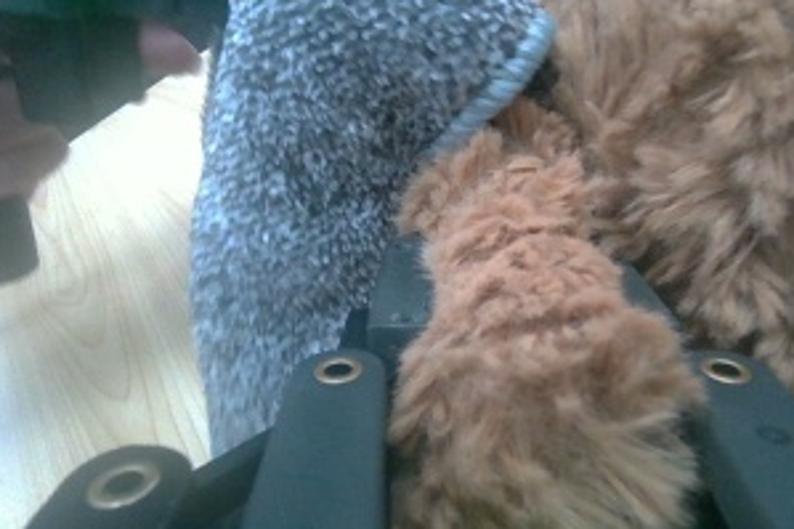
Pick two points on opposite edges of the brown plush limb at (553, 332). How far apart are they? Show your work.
True span ≈ 3.2 cm
Endpoints: (423, 332), (673, 332)
Span in the image = 673 − 423 = 250 px
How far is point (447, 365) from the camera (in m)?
0.07
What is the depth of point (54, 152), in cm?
16.9
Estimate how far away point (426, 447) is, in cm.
6.8
